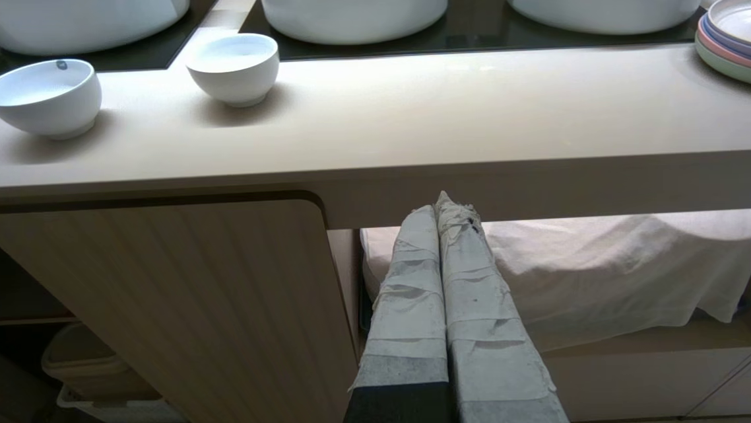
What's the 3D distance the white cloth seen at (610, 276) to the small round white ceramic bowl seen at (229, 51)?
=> 69.5 centimetres
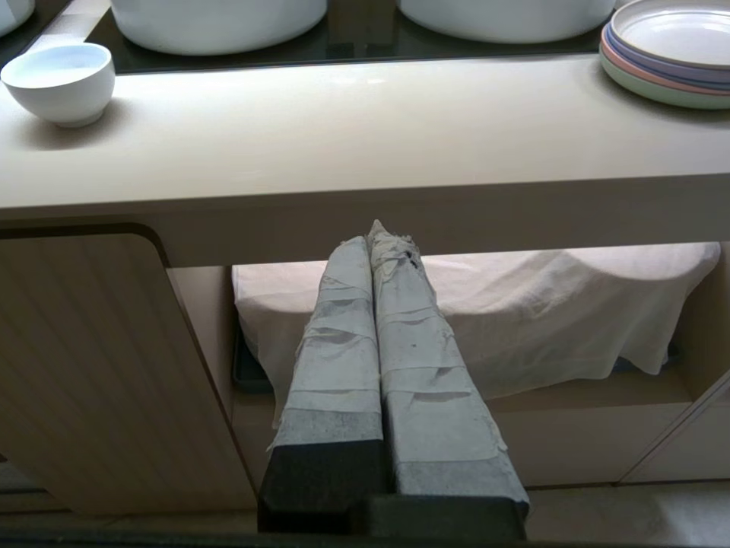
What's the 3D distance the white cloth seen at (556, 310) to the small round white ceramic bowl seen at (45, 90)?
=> 72.1 centimetres
